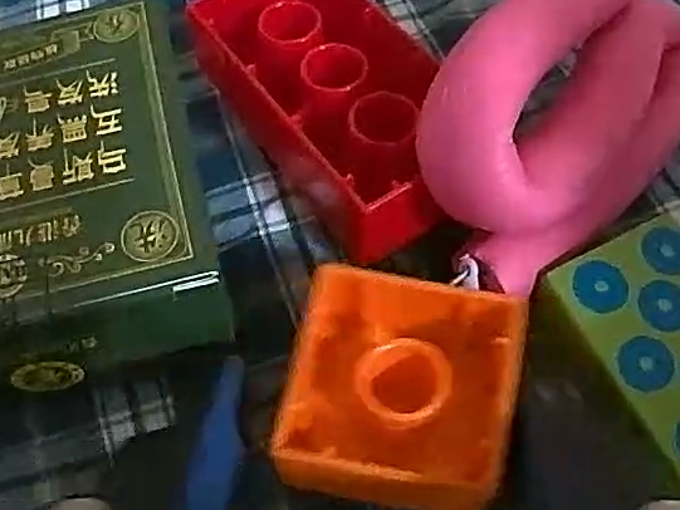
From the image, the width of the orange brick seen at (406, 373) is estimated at 32 mm.
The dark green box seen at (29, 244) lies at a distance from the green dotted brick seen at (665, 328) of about 102 mm.
